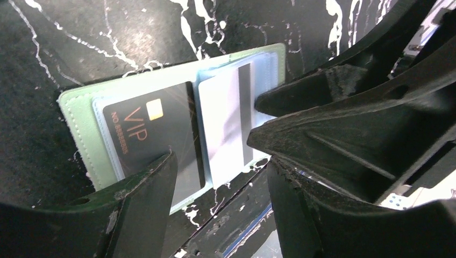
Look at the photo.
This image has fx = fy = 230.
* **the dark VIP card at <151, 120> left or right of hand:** left
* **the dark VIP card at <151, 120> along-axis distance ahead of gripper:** 0.010 m
